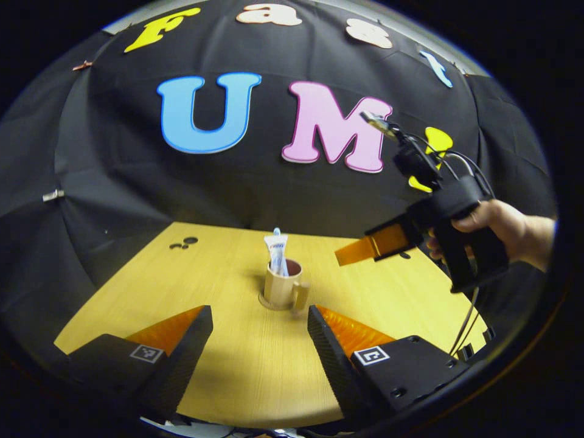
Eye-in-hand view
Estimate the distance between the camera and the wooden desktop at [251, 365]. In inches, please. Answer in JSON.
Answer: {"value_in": 9}
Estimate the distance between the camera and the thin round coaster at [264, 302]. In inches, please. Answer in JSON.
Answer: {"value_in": 16}
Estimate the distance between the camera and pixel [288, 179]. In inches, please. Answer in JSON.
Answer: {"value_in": 25}
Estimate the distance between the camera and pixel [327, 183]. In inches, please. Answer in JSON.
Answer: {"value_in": 25}
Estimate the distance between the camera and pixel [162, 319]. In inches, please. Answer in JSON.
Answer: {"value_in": 11}
